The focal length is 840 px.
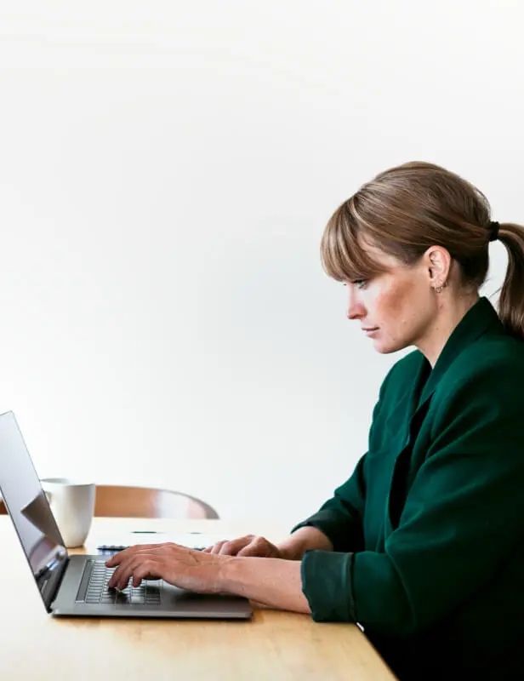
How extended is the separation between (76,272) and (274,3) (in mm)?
1112

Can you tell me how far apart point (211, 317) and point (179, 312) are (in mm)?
109

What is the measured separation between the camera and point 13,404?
276 cm

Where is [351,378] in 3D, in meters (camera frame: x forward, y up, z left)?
(2.88, -0.13, -0.31)

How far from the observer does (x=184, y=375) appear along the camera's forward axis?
9.21ft

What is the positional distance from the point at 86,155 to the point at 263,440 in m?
1.12

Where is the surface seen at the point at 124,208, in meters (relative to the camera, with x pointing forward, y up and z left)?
(2.78, 0.44, 0.46)

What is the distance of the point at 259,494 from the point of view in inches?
113

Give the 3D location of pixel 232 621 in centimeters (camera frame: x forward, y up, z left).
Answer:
(110, -37, 4)

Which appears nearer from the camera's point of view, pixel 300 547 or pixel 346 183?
pixel 300 547

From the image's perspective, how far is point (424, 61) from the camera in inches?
112

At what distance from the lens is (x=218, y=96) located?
9.18 ft

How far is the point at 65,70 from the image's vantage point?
275 cm

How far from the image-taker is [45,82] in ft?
9.01

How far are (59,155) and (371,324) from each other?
5.55 ft

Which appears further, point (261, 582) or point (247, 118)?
point (247, 118)

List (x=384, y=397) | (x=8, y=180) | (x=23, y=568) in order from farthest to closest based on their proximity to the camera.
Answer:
1. (x=8, y=180)
2. (x=384, y=397)
3. (x=23, y=568)

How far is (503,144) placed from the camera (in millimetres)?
2895

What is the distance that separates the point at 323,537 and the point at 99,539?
0.42m

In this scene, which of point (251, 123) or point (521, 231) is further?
point (251, 123)

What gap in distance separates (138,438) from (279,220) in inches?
34.4

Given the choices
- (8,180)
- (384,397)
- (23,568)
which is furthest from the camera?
(8,180)

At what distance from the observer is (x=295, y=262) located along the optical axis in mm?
2834
